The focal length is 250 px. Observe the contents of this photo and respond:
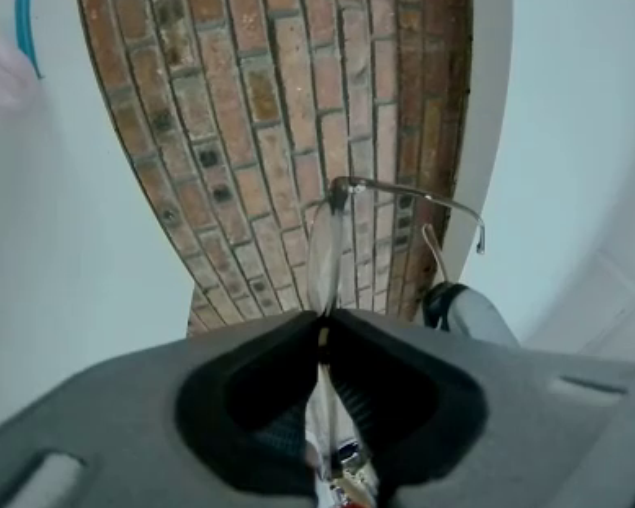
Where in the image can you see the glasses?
[399, 191]

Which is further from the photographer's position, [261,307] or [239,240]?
[261,307]

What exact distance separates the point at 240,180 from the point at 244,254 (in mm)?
189

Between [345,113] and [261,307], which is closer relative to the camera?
[345,113]

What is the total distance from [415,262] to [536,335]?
0.833 metres

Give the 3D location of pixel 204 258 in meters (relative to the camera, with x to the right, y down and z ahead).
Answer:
(-0.259, 0.018, 0.550)

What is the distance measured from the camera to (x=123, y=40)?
0.228 metres

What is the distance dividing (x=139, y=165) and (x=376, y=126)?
45.9 centimetres

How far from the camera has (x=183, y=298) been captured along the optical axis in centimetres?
53.8

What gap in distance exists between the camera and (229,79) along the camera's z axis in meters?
0.315

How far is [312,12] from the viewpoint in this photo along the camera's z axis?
0.877 ft

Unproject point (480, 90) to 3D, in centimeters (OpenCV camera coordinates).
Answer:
(31.3, -29.3, 34.3)

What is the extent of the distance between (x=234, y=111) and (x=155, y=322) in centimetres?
41.4

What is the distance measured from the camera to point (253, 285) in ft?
2.124

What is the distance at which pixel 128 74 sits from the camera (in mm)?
266

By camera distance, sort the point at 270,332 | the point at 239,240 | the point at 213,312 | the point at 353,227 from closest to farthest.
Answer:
1. the point at 270,332
2. the point at 239,240
3. the point at 353,227
4. the point at 213,312

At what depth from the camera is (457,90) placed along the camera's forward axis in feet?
1.349

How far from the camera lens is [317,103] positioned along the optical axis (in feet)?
1.233
